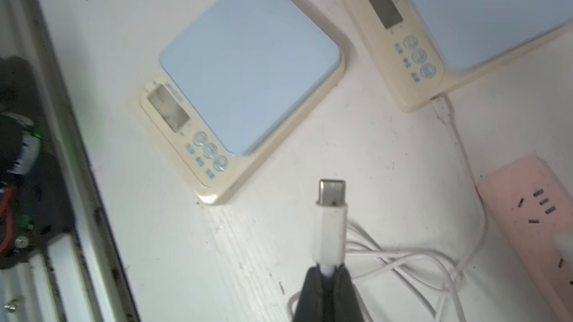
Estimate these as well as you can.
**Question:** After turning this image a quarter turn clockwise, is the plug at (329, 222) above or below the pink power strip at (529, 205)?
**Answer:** Above

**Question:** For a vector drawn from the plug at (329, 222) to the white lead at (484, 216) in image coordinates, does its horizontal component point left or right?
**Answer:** Right

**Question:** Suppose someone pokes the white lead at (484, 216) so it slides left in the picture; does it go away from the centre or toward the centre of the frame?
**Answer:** Toward the centre

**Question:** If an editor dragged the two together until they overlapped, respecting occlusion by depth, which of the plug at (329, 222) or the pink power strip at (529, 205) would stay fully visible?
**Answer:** The plug

